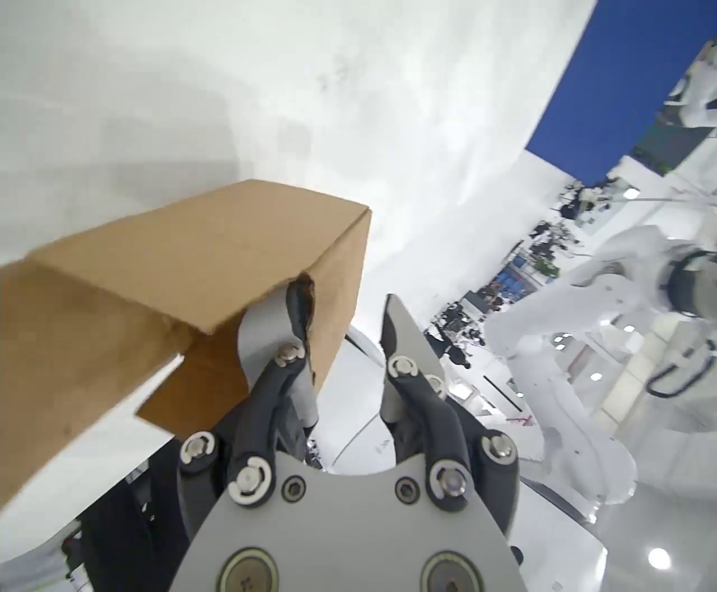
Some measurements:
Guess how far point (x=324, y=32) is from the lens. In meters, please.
0.136 meters.
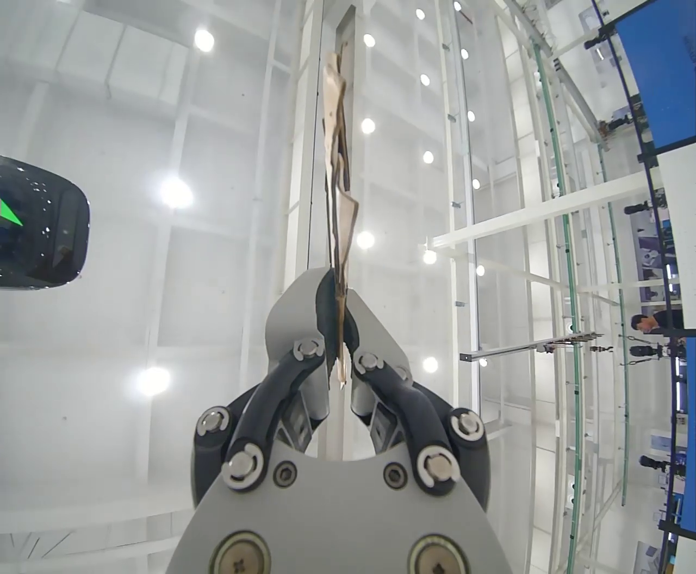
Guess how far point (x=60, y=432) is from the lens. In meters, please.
5.309 meters.
